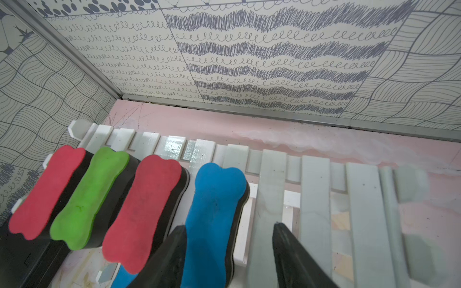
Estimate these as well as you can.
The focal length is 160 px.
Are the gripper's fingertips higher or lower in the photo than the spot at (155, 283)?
Higher.
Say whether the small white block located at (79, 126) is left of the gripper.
Yes.
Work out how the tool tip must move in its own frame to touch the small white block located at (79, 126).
Left 16.5 cm, up 2.2 cm, forward 10.0 cm.
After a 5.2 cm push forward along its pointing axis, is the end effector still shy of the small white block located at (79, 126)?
Yes.
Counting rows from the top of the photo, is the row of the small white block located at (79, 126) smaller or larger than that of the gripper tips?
Smaller.
